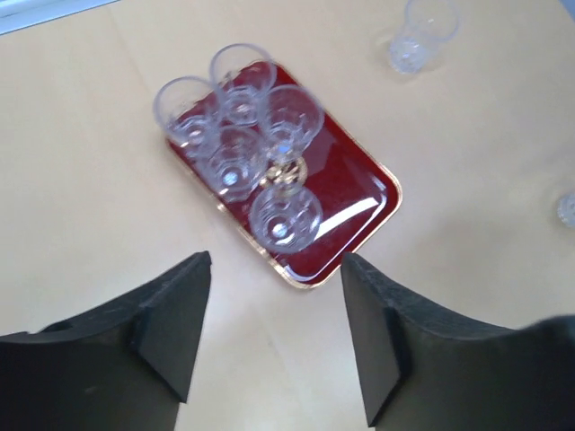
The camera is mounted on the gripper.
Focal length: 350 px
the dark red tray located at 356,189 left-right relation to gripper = right
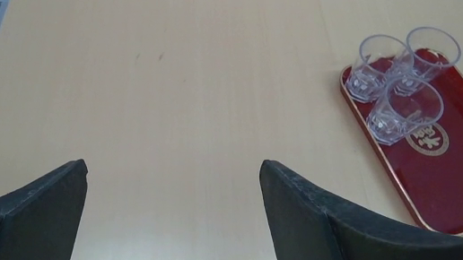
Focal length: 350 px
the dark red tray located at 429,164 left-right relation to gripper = right
